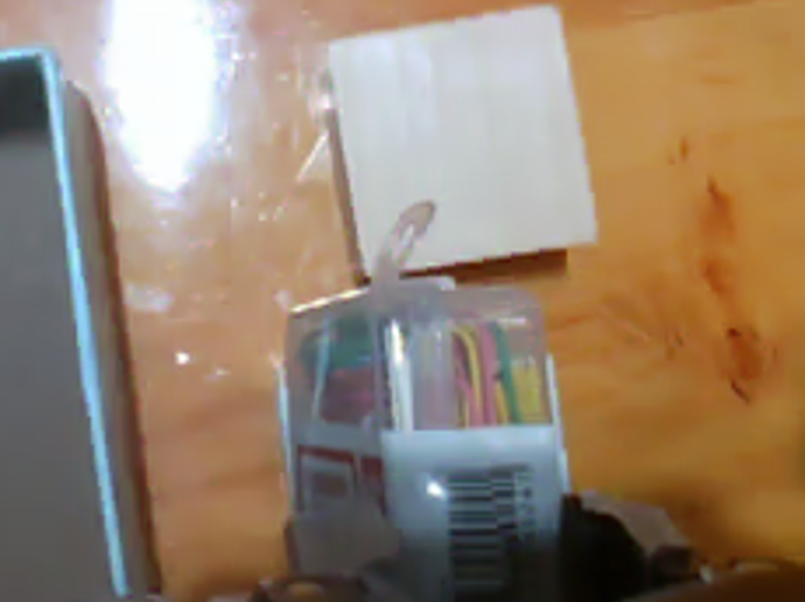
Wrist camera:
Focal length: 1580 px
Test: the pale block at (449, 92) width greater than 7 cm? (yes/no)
No.
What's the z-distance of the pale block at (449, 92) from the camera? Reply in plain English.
The camera is separated from the pale block at (449, 92) by 32.4 cm.
